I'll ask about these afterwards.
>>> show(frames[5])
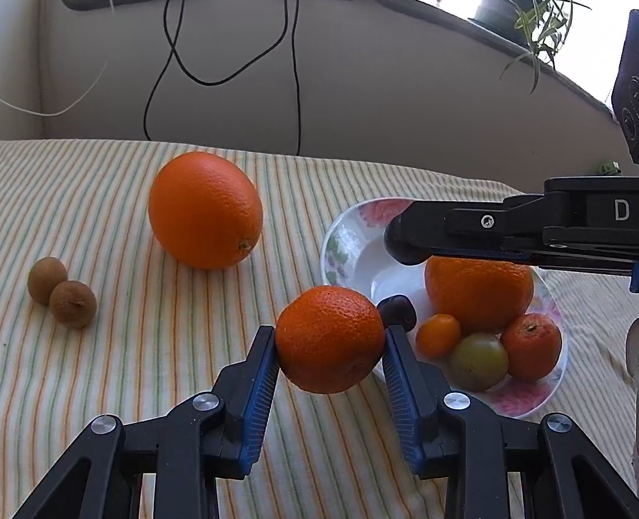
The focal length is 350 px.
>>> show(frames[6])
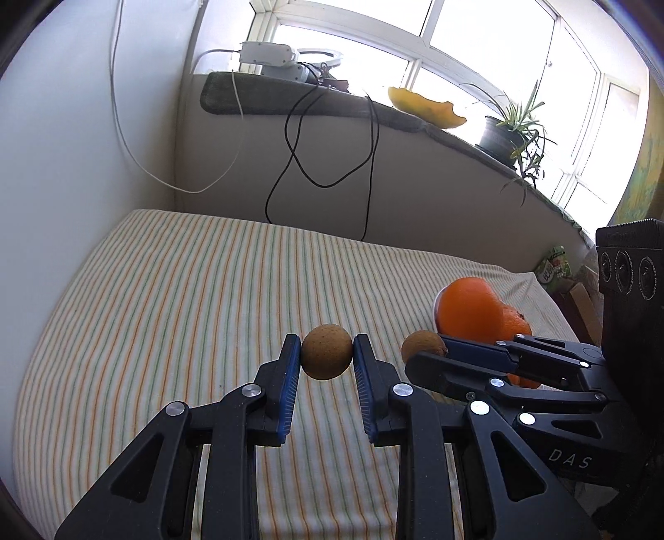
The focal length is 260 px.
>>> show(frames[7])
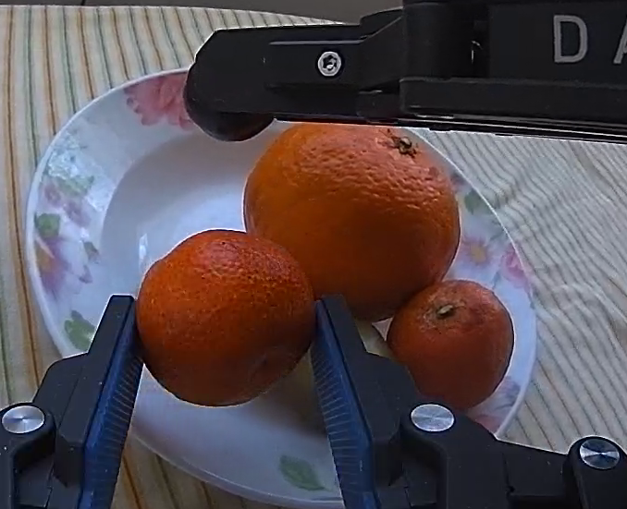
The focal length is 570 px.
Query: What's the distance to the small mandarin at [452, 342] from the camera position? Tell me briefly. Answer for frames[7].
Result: I'd say 15.2 cm.
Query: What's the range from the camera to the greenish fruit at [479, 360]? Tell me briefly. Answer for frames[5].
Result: About 16.1 cm from the camera.
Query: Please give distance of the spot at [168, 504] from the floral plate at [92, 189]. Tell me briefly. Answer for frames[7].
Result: roughly 9.9 cm
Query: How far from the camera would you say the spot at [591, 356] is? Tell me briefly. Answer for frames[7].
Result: Around 24.0 cm.
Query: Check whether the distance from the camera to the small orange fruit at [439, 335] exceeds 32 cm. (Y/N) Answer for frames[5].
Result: N
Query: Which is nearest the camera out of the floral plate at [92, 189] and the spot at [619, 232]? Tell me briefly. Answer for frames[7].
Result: The floral plate at [92, 189] is the nearer one.
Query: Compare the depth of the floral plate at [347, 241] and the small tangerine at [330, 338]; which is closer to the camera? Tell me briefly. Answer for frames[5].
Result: The small tangerine sits closer.
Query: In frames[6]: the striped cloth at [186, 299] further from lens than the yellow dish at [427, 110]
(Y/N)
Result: N
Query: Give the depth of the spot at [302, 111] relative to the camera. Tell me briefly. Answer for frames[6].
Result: About 36.9 cm from the camera.
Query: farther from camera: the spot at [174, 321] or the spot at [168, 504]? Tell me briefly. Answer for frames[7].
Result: It would be the spot at [168, 504].
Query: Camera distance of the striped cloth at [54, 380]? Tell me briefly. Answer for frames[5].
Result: It's 12.8 cm away.
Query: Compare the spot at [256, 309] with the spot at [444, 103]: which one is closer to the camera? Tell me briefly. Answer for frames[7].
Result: The spot at [444, 103] is the nearer one.
